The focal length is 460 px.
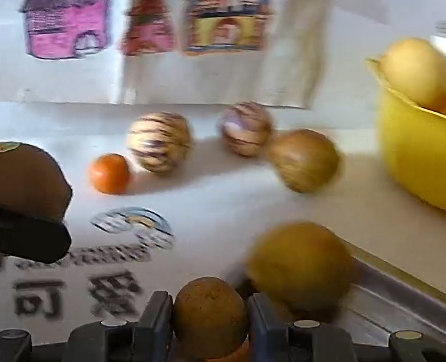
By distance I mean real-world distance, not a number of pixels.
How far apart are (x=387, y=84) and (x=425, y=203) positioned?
119mm

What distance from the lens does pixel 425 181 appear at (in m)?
0.377

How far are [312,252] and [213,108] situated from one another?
0.232m

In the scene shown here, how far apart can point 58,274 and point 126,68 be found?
0.652 ft

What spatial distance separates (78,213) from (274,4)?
9.96 inches

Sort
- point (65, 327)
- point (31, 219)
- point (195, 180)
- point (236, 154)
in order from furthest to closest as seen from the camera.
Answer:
point (236, 154)
point (195, 180)
point (65, 327)
point (31, 219)

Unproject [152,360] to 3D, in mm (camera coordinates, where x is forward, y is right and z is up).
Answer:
(94, -15, -38)

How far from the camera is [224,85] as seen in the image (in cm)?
43.8

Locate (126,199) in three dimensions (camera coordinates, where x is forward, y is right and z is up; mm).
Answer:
(356, -74, -14)

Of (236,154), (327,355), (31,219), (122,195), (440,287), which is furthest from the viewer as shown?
(236,154)

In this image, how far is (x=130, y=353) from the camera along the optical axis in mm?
96

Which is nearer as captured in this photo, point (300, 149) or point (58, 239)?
point (58, 239)

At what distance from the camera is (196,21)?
1.300 feet

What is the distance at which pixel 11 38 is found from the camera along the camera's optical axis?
359 mm

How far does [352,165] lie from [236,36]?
0.165m

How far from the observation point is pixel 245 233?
13.42 inches

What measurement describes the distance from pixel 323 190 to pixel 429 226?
0.324 ft

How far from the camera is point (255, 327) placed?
0.115 meters

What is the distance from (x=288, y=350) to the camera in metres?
0.101

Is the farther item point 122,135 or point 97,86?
point 122,135

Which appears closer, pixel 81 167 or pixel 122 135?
pixel 81 167

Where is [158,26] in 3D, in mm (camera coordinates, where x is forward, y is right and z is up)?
(388, -55, 134)

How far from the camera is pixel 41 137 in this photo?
0.412 metres
